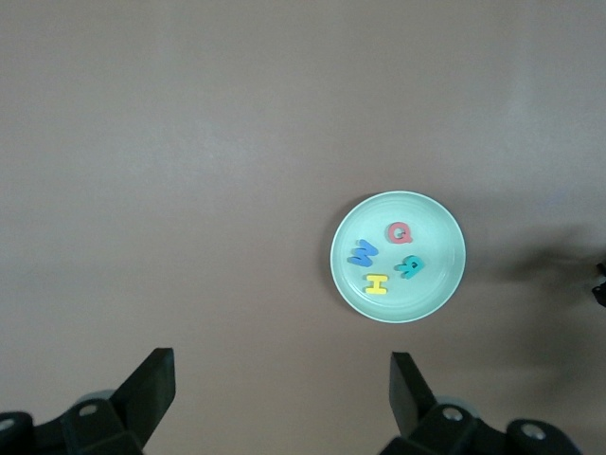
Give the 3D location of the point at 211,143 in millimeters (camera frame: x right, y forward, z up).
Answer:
(-142, 554, 133)

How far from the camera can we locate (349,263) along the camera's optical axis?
56.6 cm

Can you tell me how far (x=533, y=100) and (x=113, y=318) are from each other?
0.73 metres

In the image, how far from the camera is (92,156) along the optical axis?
0.56 m

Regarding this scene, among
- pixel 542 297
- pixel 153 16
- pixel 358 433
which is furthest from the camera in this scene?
pixel 358 433

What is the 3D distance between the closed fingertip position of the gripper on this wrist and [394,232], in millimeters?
421

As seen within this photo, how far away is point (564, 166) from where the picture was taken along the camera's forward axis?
54.3 cm

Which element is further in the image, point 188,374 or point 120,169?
point 188,374

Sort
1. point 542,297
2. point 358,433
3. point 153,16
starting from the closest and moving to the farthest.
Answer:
point 153,16
point 542,297
point 358,433

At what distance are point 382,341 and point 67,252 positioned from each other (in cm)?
52.5

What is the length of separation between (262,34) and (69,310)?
532 mm

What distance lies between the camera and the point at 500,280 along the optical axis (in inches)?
22.42

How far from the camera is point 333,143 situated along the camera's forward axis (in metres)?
0.55

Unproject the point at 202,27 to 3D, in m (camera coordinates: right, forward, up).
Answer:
(-0.151, 0.531, 0.298)

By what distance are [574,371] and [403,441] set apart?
668 mm

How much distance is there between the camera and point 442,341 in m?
0.59

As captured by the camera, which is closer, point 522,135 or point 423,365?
point 522,135

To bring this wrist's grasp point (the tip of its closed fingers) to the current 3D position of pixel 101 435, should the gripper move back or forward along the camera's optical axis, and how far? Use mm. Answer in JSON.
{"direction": "back", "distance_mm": 69}

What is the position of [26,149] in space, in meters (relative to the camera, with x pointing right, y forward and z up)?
(-0.432, 0.562, 0.127)

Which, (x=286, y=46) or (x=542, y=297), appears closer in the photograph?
(x=286, y=46)

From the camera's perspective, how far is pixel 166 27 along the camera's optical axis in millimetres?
532

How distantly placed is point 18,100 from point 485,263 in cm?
75.5

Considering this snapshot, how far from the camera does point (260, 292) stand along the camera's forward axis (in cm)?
58.4

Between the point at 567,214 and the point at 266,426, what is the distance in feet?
1.93

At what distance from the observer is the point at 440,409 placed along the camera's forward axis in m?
0.11

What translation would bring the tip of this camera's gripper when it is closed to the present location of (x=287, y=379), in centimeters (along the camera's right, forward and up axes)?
(-2.0, 44.0, -18.2)

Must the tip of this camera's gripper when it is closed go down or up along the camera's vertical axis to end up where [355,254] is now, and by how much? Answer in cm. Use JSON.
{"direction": "up", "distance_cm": 2.7}
